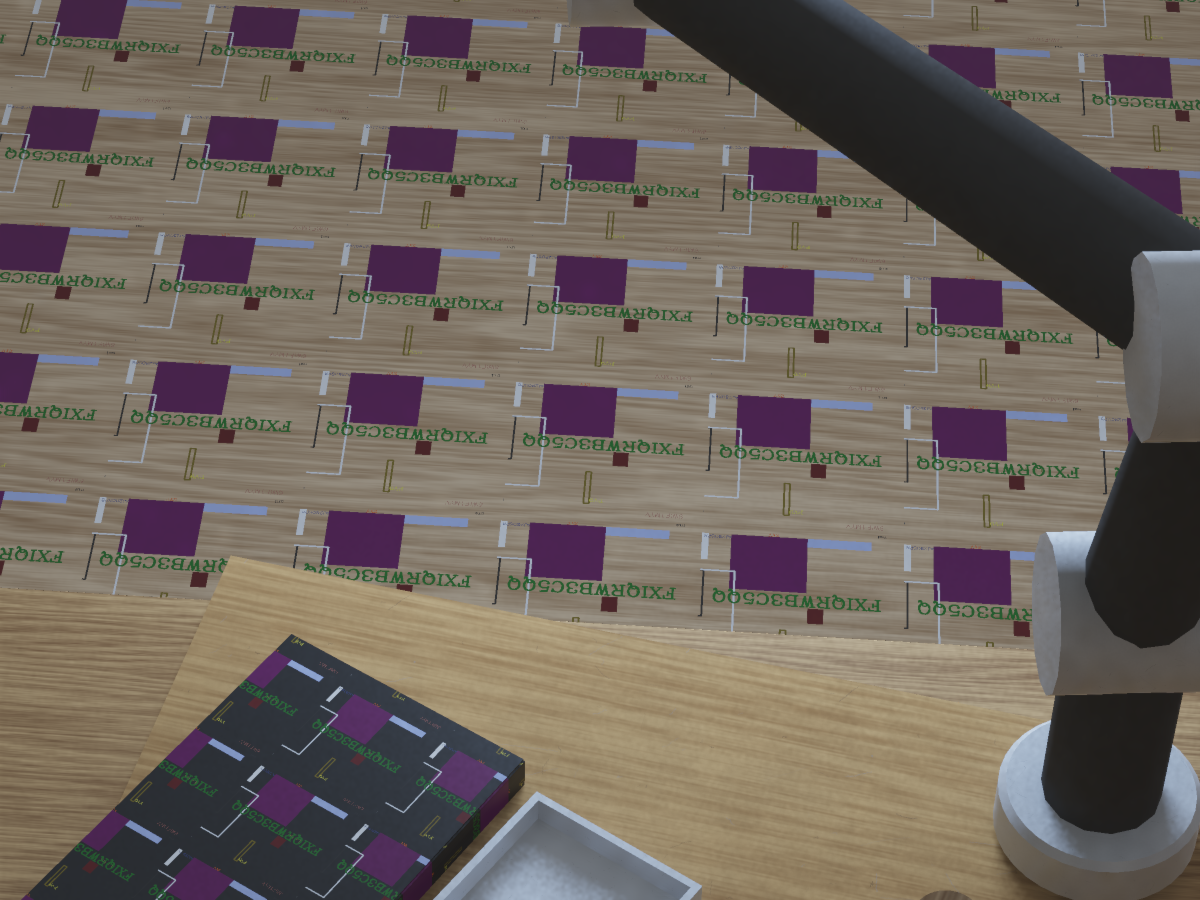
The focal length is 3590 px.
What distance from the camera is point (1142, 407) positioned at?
1605 millimetres

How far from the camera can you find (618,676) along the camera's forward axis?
6.745 ft

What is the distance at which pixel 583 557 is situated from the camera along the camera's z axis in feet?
10.89

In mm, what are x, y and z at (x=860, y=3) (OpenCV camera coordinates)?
(285, -488, 3925)

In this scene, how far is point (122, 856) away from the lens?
1.93 meters

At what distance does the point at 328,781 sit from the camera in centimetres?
196.8

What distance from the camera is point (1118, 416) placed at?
347.1 centimetres

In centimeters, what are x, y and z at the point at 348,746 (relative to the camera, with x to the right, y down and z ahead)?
(-13.9, 16.4, 198.6)

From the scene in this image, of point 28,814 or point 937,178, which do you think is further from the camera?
point 28,814

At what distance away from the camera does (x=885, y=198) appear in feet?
12.12

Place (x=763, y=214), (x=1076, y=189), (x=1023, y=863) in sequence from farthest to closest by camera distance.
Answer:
(x=763, y=214) > (x=1023, y=863) > (x=1076, y=189)

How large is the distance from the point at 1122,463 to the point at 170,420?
1832 mm

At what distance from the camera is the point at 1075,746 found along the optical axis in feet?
6.24

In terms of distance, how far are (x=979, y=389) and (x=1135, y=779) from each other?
5.265ft

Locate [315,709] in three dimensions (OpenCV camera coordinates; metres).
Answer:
(-0.159, 0.145, 2.005)

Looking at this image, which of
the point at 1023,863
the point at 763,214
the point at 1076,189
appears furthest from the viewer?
the point at 763,214

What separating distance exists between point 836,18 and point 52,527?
1.65 metres

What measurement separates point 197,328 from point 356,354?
161mm

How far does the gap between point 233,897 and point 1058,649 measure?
457mm

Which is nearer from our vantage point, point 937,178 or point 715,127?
point 937,178

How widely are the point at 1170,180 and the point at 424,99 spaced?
2.577ft

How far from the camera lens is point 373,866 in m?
1.93
